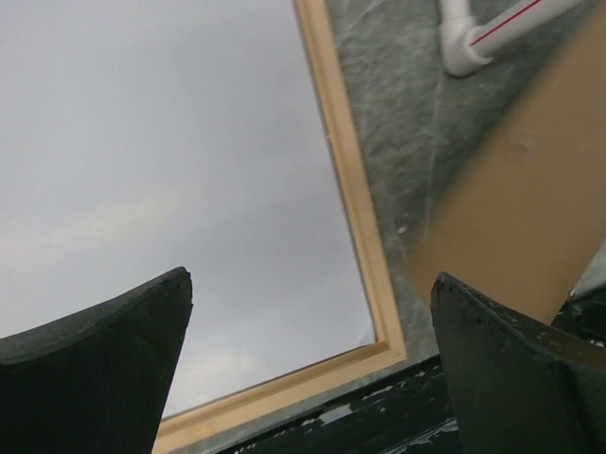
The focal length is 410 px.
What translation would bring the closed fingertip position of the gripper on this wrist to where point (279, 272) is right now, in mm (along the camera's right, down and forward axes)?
(-23, 22, 215)

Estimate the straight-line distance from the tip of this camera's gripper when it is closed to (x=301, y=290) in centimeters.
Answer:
22.4

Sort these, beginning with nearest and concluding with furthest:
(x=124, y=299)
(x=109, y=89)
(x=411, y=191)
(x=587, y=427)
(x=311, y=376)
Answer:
(x=587, y=427) < (x=124, y=299) < (x=109, y=89) < (x=311, y=376) < (x=411, y=191)

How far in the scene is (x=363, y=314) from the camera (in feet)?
1.253

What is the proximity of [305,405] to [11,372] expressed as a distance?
34.4cm

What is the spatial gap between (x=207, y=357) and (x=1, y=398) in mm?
302

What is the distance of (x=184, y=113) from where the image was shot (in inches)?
13.49

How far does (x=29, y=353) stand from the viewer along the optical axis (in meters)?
0.075

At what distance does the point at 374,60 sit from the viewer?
38.0cm

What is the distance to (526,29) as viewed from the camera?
0.301 m

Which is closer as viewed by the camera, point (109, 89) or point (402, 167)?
point (109, 89)

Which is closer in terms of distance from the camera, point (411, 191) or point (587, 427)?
point (587, 427)

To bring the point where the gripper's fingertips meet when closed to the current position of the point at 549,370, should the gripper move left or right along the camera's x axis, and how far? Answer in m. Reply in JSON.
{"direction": "right", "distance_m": 0.040}

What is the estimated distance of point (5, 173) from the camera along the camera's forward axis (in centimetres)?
31.6

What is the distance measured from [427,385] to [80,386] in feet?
1.257

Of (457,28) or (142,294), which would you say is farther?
(457,28)

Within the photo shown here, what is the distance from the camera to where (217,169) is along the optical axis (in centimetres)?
35.0

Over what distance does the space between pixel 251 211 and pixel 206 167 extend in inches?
2.04

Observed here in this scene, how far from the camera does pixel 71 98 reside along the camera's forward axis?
1.063 feet

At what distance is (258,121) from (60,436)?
1.009 ft

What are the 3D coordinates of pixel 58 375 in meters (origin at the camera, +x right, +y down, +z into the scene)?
(-0.045, 0.028, 0.078)

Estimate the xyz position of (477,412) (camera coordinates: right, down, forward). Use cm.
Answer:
(4.4, 4.7, 10.0)

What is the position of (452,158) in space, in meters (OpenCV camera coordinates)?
(0.150, -0.069, 0.401)

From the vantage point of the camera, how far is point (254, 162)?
0.357 m

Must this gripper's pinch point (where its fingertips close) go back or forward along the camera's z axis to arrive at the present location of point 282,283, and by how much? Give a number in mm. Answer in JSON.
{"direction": "forward", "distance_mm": 216}

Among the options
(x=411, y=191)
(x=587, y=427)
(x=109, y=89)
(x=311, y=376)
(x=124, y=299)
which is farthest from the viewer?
(x=411, y=191)
